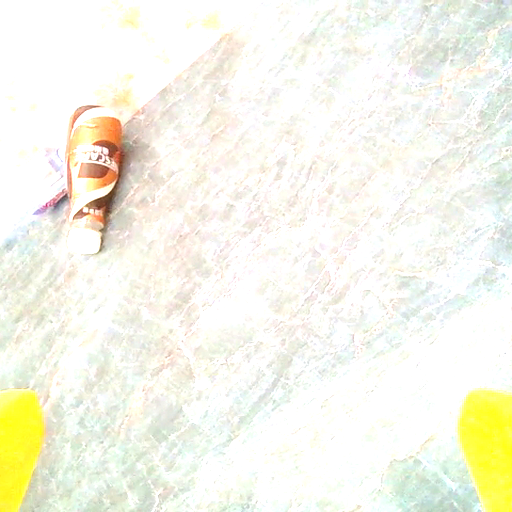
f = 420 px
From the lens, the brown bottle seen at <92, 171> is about 0.444 m away.
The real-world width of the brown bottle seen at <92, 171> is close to 0.055 m.
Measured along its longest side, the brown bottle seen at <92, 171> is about 0.169 m.
